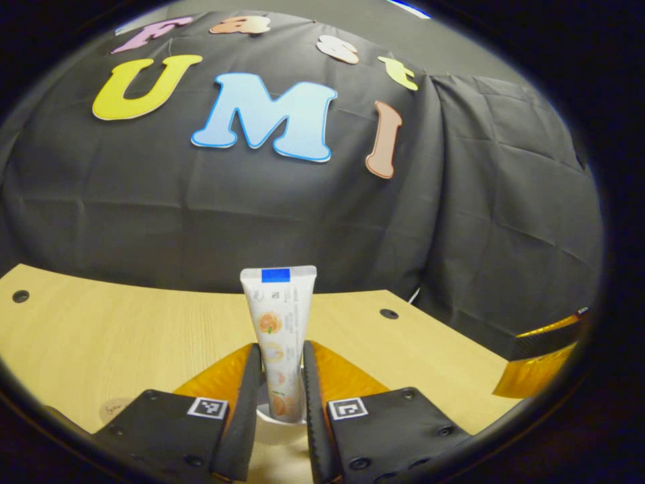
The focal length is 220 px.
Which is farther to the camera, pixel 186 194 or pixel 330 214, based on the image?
pixel 330 214

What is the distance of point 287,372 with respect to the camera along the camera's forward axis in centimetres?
10.3

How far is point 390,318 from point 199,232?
21.64 inches

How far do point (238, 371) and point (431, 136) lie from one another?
1029 millimetres

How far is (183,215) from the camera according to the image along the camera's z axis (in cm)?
42.4

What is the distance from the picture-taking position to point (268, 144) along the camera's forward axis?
49.6cm

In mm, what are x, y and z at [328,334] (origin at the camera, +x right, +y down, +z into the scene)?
(19, 207, 392)

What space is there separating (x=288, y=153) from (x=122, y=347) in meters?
0.60

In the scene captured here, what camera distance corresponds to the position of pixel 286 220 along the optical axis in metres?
0.56

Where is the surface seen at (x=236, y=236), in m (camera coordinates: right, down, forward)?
(-0.210, -0.015, 0.499)

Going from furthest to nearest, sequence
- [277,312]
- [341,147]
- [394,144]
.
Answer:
[394,144] > [341,147] > [277,312]

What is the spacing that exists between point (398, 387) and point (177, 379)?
32.4 cm

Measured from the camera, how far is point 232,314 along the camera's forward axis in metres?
0.37

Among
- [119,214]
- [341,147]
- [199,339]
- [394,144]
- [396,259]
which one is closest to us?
[199,339]

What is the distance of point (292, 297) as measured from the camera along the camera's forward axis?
0.318ft

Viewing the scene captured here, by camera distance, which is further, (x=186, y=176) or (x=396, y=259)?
(x=396, y=259)

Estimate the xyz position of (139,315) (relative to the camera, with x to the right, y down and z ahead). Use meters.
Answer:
(-0.317, 0.150, 0.256)

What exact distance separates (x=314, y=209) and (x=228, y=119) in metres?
0.37

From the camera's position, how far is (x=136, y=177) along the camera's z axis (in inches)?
13.53

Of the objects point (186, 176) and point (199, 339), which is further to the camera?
point (186, 176)

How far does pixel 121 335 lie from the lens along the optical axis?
0.19 meters

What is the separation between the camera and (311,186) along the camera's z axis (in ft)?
1.89

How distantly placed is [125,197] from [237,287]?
0.40m
